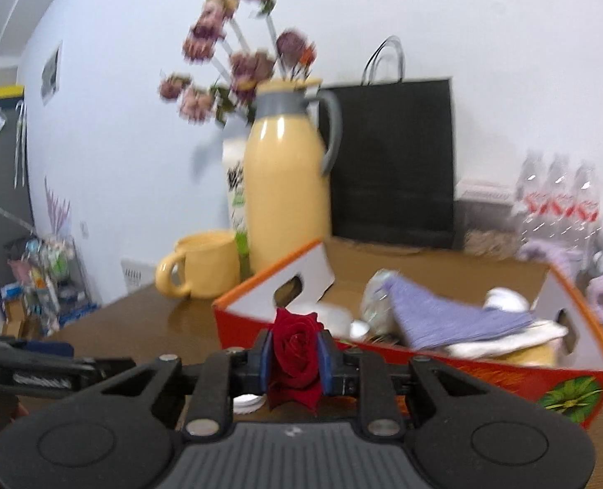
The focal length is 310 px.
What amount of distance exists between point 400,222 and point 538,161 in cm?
31.0

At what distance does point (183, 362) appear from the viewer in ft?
0.920

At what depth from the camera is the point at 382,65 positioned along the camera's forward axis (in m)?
0.556

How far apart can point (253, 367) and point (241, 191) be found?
52.6cm

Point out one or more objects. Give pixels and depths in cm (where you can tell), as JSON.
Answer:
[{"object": "red rose", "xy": [294, 340], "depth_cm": 12.5}, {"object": "purple cloth", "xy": [452, 318], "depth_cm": 20.3}, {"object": "red cardboard box", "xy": [481, 376]}]

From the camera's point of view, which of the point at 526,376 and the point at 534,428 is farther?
the point at 526,376

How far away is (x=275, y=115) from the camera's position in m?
0.440

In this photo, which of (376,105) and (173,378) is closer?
(173,378)

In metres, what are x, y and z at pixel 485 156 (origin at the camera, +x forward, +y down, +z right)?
(0.514, -0.180, 0.362)

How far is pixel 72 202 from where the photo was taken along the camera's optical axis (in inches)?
53.03

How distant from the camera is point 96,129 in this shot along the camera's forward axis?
1.082m

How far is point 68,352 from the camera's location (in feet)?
0.732

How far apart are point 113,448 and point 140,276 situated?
1267 mm

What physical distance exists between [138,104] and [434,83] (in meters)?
0.973

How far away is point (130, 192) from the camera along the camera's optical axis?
1047 millimetres

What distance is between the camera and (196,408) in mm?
60

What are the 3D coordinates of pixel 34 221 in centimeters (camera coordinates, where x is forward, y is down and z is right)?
(183.6, -24.0, -220.8)

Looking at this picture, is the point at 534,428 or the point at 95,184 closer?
the point at 534,428
